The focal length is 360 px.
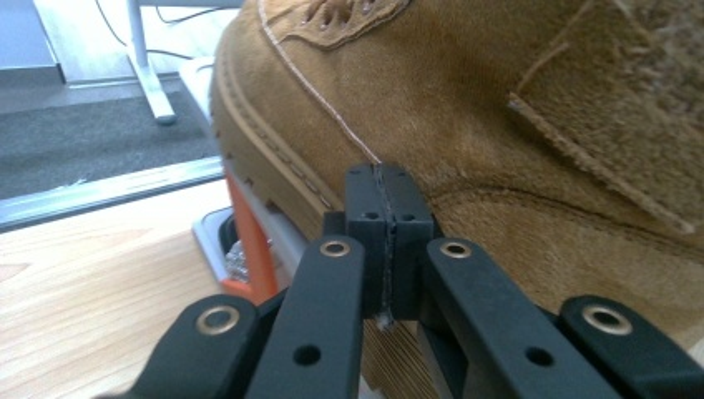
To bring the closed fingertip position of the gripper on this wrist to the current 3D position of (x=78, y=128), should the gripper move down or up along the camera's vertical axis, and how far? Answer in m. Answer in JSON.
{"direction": "up", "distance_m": 0.228}

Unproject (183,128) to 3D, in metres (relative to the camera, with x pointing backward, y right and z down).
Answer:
(-1.317, -0.617, -0.259)

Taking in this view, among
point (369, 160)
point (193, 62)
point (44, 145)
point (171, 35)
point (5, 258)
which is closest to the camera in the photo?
point (369, 160)

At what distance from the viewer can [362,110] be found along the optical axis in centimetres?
14.3

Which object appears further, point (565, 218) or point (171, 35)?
point (171, 35)

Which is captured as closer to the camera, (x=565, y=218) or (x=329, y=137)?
(x=565, y=218)

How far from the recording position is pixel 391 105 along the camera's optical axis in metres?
0.137

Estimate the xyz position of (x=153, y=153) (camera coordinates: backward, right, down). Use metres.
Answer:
(-1.202, -0.664, -0.153)

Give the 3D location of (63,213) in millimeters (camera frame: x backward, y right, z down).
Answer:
(-973, -784, 39)

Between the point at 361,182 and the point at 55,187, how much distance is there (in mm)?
1251

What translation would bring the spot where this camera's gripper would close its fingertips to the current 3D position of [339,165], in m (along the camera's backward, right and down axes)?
(-0.035, -0.010, -0.009)

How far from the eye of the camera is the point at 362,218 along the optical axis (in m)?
0.085

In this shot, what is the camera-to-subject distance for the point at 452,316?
65mm

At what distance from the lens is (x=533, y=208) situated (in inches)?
4.44

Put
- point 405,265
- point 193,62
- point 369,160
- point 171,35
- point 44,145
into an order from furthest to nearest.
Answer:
point 171,35, point 44,145, point 193,62, point 369,160, point 405,265

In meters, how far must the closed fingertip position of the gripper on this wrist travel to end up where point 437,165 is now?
0.025

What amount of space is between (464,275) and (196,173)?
4.101 feet

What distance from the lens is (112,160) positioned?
3.731 ft

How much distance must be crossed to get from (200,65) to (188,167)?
1062 millimetres

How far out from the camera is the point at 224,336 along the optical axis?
56mm

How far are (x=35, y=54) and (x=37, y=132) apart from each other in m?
0.284

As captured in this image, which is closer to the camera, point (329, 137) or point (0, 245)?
point (329, 137)

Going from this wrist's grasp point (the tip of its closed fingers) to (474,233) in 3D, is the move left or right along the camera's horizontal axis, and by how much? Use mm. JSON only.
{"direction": "right", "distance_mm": 31}

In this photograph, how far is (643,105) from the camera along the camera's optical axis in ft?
0.303

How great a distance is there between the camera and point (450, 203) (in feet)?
0.359

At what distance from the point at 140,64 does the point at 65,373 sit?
1.490m

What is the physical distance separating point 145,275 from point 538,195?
1.024ft
